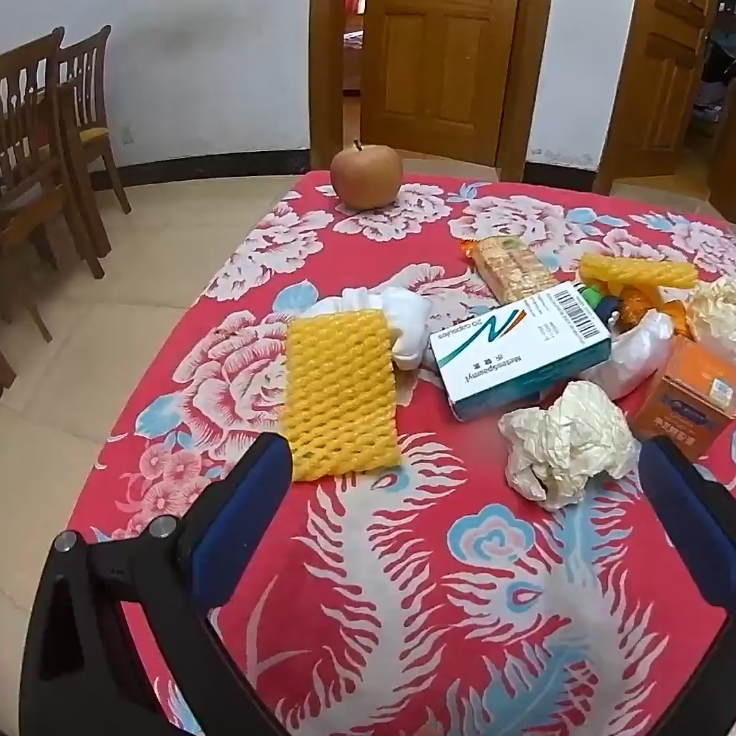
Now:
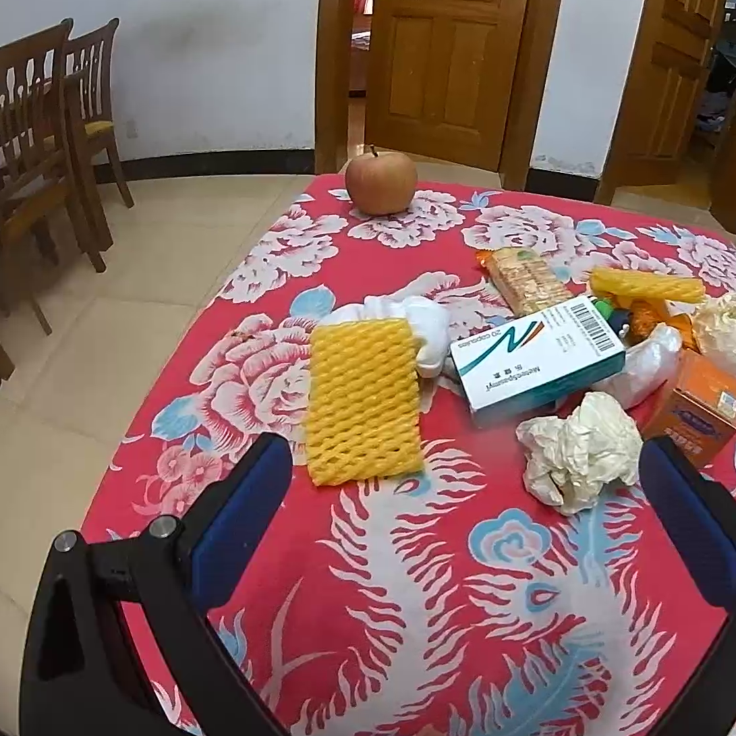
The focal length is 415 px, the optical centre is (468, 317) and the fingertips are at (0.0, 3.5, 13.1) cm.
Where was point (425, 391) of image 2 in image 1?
[404, 384]
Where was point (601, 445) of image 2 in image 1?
[584, 437]
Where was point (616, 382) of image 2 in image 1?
[603, 371]
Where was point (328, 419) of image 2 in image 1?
[304, 414]
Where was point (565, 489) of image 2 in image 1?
[548, 483]
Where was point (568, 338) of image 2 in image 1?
[551, 326]
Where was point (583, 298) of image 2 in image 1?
[567, 285]
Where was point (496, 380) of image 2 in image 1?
[476, 371]
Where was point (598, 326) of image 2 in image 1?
[582, 313]
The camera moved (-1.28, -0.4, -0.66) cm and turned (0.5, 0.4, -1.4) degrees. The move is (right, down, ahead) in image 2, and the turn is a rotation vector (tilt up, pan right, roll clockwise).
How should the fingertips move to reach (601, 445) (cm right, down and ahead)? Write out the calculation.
Match in image 1: (584, 437)
Lens distortion: too large to triangulate
Depth by eye ≈ 17.2 cm
Right of the camera ≈ 5.9 cm
Down from the camera ≈ 5.7 cm
From the fingertips = (right, down, depth) - fingertips = (5.9, 5.7, 17.2) - (0.0, 3.5, 13.1) = (5.9, 2.2, 4.1) cm
Between the fingers? no
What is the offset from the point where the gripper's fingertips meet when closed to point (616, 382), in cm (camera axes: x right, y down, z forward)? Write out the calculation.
Match in image 1: (603, 371)
Lens distortion: too large to triangulate
Depth by eye ≈ 22.1 cm
Right of the camera ≈ 8.4 cm
Down from the camera ≈ 3.6 cm
From the fingertips = (right, down, depth) - fingertips = (8.4, 3.6, 22.1) - (0.0, 3.5, 13.1) = (8.4, 0.1, 9.0) cm
Between the fingers? no
